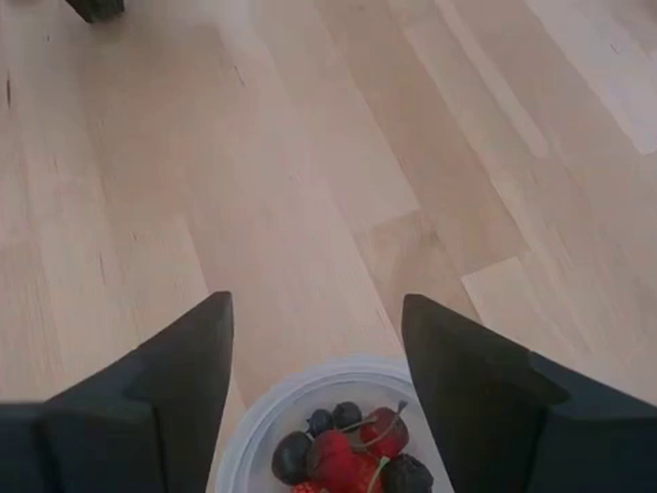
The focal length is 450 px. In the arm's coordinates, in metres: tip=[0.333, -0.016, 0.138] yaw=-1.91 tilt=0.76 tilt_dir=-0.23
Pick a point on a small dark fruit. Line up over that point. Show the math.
Small dark fruit: at (346, 412)
Going straight down, the gripper lands at: (326, 381)
Gap right in the image ~ 0.010 m
Gap up in the image ~ -0.016 m
Image right, in the arm's axes = (cos(yaw), sin(yaw)) = (cos(-1.91), sin(-1.91)) = (-0.333, -0.943)
Image up, in the arm's axes = (-sin(yaw), cos(yaw)) = (0.943, -0.333)
Move = gap right * image right + gap up * image up = 0.010 * (-0.333, -0.943) + (-0.016) * (0.943, -0.333) = (-0.018, -0.004) m
Goal = tip + move = (0.333, -0.016) + (-0.018, -0.004) = (0.315, -0.020) m
Distance to move = sqrt((-0.018)**2 + (-0.004)**2) = 0.018 m
Lined up before moving (within 0.02 m)? 0.018 < 0.02, so yes
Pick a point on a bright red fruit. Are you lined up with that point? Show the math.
Bright red fruit: at (383, 433)
Going straight down, the gripper lands at: (326, 381)
Gap right in the image ~ 0.026 m
Gap up in the image ~ -0.026 m
Image right, in the arm's axes = (cos(yaw), sin(yaw)) = (cos(-1.91), sin(-1.91)) = (-0.333, -0.943)
Image up, in the arm's axes = (-sin(yaw), cos(yaw)) = (0.943, -0.333)
Move = gap right * image right + gap up * image up = 0.026 * (-0.333, -0.943) + (-0.026) * (0.943, -0.333) = (-0.033, -0.016) m
Goal = tip + move = (0.333, -0.016) + (-0.033, -0.016) = (0.300, -0.032) m
Distance to move = sqrt((-0.033)**2 + (-0.016)**2) = 0.037 m
Lined up (within 0.02 m)? 0.037 >= 0.02, so no
